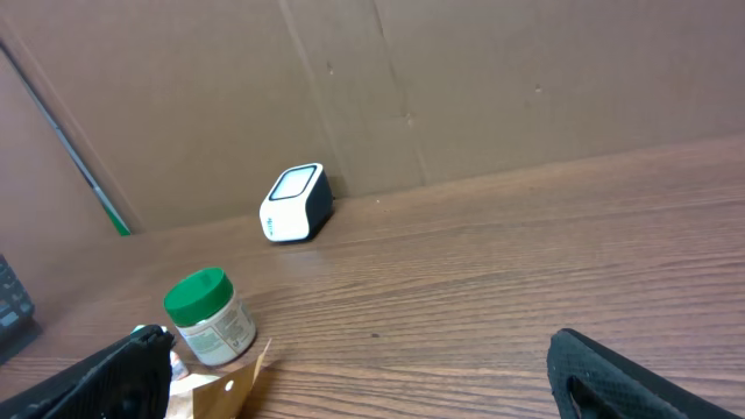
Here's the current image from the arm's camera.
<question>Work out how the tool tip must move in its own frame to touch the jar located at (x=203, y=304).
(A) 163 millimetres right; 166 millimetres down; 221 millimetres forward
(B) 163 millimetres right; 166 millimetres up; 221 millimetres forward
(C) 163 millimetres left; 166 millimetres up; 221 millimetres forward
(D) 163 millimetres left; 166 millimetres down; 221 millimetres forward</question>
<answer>D</answer>
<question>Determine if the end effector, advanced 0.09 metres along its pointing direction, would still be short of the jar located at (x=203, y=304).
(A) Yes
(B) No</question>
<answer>A</answer>
